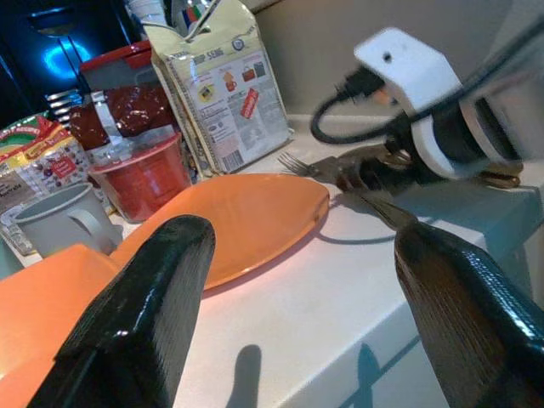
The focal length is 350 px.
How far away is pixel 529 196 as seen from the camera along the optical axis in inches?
9.97

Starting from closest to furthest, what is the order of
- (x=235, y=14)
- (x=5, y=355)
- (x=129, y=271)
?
(x=129, y=271)
(x=5, y=355)
(x=235, y=14)

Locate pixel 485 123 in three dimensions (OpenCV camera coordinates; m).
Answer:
(0.113, -0.042, 0.185)

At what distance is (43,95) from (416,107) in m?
0.588

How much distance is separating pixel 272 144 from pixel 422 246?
1.462 ft

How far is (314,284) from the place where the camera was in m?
0.236

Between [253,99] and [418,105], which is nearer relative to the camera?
[418,105]

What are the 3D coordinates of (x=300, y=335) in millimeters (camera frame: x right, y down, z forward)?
(15, 78, 201)

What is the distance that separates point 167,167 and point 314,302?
0.927ft

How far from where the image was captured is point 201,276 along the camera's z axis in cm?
9.4

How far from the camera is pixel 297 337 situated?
0.200m

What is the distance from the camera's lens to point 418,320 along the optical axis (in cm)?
8.9

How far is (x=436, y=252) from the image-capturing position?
0.078 meters

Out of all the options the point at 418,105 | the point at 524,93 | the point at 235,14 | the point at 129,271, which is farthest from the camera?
the point at 235,14

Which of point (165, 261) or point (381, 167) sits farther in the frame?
point (381, 167)

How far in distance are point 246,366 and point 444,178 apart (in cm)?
17.4

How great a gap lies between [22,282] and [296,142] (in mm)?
386

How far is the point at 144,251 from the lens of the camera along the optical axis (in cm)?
7.6

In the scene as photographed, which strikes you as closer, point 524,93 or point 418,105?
point 524,93

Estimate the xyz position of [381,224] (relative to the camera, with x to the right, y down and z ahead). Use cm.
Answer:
(8.3, 1.8, 27.1)

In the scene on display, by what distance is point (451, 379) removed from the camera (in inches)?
2.85

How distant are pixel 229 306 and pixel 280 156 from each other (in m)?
0.295

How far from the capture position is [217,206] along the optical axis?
39.9 centimetres
